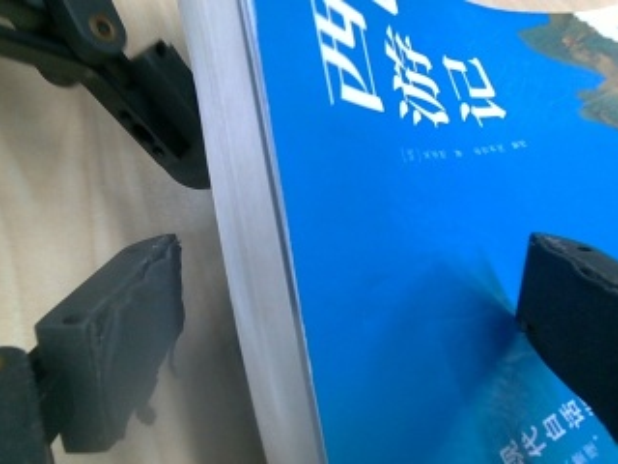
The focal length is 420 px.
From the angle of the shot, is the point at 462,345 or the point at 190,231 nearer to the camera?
the point at 462,345

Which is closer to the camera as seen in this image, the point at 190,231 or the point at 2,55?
the point at 2,55

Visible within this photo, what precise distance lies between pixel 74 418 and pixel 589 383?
8.0 centimetres

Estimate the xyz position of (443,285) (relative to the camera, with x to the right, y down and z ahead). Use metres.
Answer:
(0.028, 0.011, 0.088)

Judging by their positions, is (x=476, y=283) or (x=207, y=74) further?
(x=476, y=283)

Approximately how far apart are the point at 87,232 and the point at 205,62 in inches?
3.09

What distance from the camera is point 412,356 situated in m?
0.077

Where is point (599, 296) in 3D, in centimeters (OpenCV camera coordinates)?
(4.4, 1.0, 6.3)

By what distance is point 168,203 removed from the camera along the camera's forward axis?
0.132 meters

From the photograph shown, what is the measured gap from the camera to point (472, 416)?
76mm

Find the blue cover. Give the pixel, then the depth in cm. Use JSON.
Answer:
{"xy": [423, 240], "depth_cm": 9.0}

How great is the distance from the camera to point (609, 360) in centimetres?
6.2

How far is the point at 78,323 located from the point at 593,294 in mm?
78

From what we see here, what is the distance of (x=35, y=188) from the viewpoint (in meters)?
0.124

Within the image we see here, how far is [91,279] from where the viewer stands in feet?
0.242

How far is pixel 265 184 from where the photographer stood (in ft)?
0.216

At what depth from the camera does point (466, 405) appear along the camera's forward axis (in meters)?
0.077

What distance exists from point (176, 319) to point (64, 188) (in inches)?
2.61
